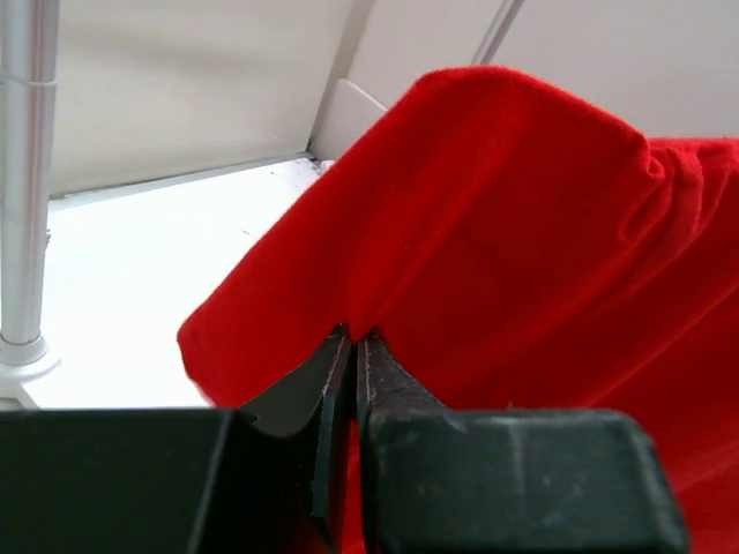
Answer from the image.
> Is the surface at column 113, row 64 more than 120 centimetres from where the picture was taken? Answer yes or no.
no
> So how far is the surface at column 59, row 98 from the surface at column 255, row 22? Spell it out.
twenty-seven centimetres
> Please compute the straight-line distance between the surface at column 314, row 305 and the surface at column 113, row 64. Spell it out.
fifty centimetres
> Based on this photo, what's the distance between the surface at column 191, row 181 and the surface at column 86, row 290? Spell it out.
twenty-six centimetres
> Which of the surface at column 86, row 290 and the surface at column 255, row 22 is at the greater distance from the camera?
the surface at column 255, row 22
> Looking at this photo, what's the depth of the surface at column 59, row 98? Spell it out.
forty-seven centimetres
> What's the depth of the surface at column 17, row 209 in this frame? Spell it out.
twenty-six centimetres
